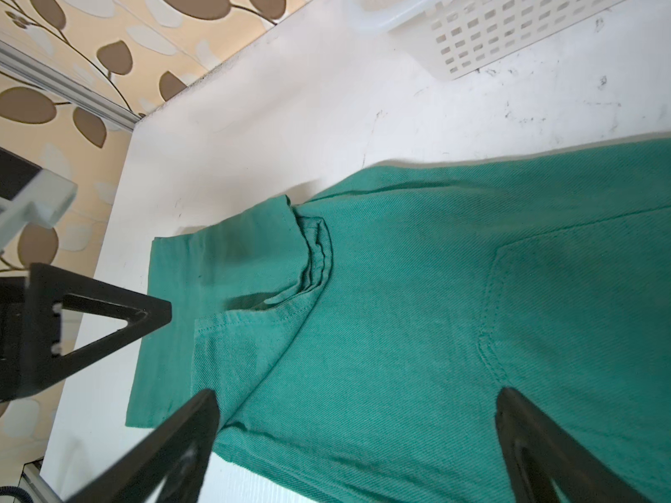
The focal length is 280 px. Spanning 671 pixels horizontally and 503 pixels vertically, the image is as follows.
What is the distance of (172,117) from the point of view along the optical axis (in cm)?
57.7

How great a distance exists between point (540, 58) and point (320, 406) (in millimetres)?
308

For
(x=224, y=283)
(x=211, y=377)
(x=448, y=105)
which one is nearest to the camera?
(x=448, y=105)

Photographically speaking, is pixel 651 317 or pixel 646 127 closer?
pixel 651 317

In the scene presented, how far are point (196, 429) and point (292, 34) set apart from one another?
47.0cm

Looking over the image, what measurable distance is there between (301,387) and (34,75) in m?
0.798

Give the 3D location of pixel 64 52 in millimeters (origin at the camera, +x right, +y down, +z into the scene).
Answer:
(-492, -340, 540)

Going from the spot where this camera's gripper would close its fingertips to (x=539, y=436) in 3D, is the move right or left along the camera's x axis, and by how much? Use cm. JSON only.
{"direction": "right", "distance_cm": 4.8}

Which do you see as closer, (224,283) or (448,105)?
(448,105)

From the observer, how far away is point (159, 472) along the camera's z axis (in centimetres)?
7.1

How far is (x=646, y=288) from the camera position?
0.142 metres

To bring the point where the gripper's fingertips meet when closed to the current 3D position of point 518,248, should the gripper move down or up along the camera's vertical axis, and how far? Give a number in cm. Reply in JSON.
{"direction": "up", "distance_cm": 5.0}

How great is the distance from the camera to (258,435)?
0.260 m

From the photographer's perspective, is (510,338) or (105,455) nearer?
(510,338)

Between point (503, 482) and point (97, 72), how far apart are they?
2.718 feet

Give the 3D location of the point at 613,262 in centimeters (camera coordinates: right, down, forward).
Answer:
(16.0, 0.6, 15.2)

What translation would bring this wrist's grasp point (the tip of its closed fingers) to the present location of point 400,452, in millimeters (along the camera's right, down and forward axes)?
(39, 79, 96)

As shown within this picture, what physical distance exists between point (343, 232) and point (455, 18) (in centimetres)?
16.7

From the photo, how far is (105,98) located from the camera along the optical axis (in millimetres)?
629

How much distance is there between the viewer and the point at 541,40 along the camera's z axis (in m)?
0.204

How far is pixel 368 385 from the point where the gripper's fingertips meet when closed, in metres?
0.130

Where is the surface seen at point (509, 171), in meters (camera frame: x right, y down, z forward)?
(0.126, -0.054, 0.195)

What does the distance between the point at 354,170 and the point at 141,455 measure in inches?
9.79

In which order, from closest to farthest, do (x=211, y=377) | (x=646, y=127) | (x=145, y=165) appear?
(x=646, y=127) < (x=211, y=377) < (x=145, y=165)

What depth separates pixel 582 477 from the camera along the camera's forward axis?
0.191ft

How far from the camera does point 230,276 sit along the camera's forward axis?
1.120ft

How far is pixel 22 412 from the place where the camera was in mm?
610
